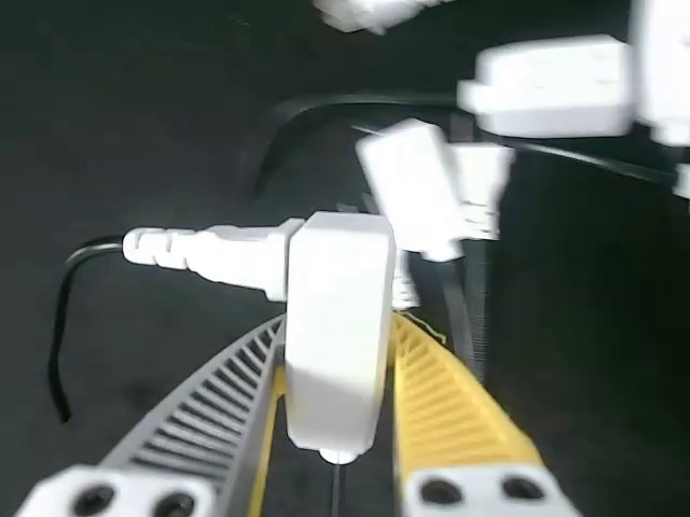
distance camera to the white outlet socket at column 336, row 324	11 cm.
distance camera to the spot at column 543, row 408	21 cm.
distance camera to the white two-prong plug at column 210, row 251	13 cm.
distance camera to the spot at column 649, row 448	20 cm.
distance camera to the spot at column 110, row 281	29 cm.
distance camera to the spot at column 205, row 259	13 cm.
